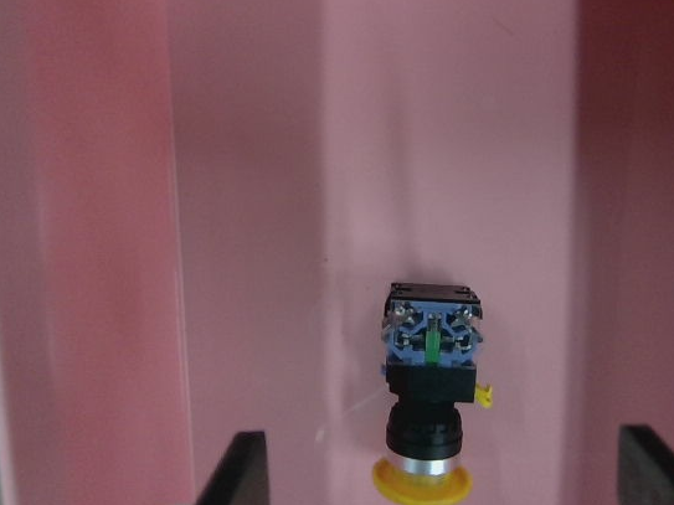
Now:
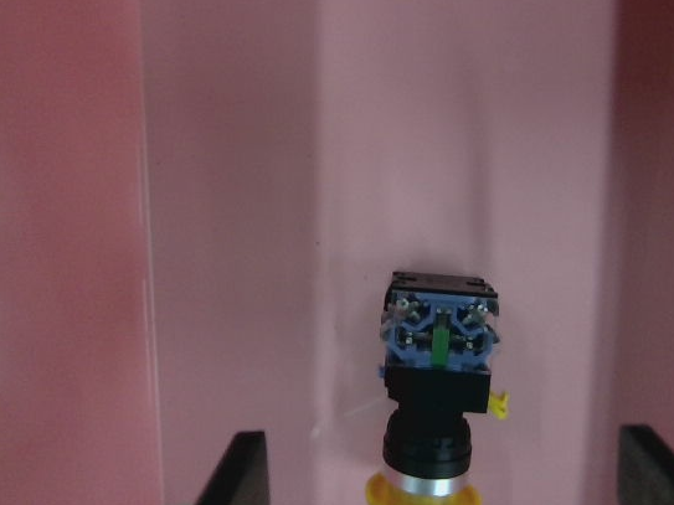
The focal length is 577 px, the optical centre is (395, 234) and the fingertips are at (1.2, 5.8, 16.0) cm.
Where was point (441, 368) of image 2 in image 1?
[433, 365]
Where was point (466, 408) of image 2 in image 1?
[456, 399]
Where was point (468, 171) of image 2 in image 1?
[454, 195]
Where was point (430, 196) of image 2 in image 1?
[421, 217]
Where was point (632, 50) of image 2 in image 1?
[592, 86]
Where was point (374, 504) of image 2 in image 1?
[380, 485]
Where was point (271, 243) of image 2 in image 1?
[285, 261]
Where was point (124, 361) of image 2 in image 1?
[161, 365]
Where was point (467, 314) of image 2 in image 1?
[455, 318]
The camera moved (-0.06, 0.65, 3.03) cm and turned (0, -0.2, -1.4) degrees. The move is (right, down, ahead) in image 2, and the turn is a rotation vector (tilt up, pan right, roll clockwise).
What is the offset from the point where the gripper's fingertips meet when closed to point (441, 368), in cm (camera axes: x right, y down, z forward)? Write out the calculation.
Same point in image 1: (433, 365)
Lens distortion: small
Without the rotation = (433, 365) rotated by (0, 0.2, 1.4) degrees = (432, 366)
Parallax in x = 432 - 441 = -9 px, too small to triangulate
Depth ≈ 17.4 cm
Right of the camera = (x - centre x) · depth / focal length = (441 - 395) · 17.4 / 577 = 1.4 cm
Down from the camera = (y - centre y) · depth / focal length = (368 - 234) · 17.4 / 577 = 4.0 cm
From the fingertips = (right, down, depth) - fingertips = (1.4, 4.0, 17.4) - (1.2, 5.8, 16.0) = (0.2, -1.8, 1.4) cm
Between the fingers? no
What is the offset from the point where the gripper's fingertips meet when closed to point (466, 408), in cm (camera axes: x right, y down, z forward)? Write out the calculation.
Same point in image 1: (456, 399)
Lens distortion: small
Without the rotation = (456, 399) rotated by (0, 0.2, 1.4) degrees = (454, 401)
Parallax in x = 454 - 466 = -12 px
Pixels from centre = 454 - 395 = 59 px
Depth = (focal length · move right - pixels from centre · move ahead) / parallax = (577 · (-0.06) - 59 · 3.03) / (-12) = (-34.62 - 178.77) / (-12) = -213.39 / (-12) = 17.8 cm
Right of the camera = (x - centre x) · depth / focal length = (466 - 395) · 17.8 / 577 = 2.2 cm
Down from the camera = (y - centre y) · depth / focal length = (408 - 234) · 17.8 / 577 = 5.4 cm
From the fingertips = (right, down, depth) - fingertips = (2.2, 5.4, 17.8) - (1.2, 5.8, 16.0) = (1.0, -0.4, 1.8) cm
Between the fingers? no
